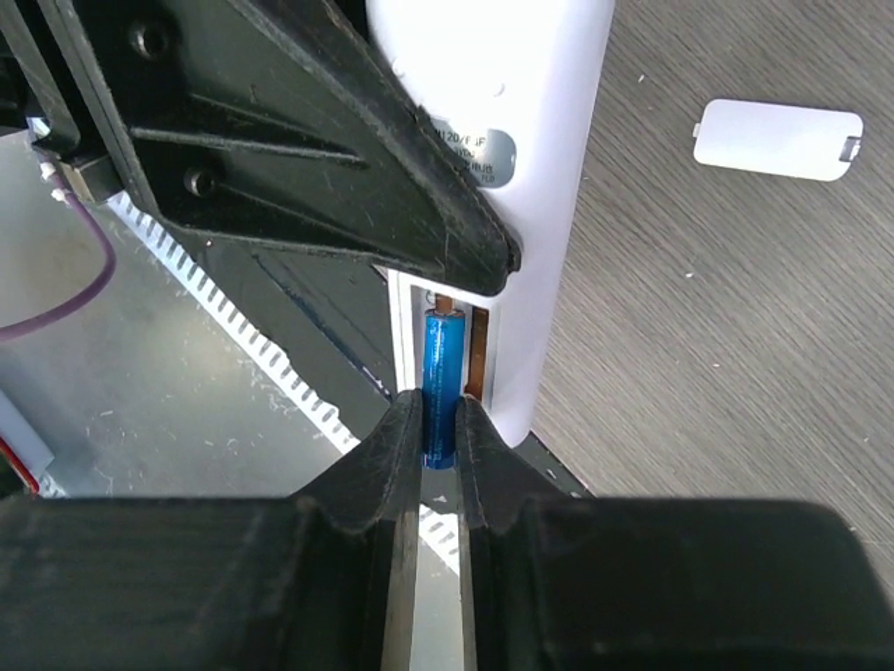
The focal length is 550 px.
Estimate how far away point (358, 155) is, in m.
0.103
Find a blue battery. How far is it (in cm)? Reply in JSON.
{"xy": [444, 329], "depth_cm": 13.3}
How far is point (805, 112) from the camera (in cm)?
22.4
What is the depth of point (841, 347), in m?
0.253
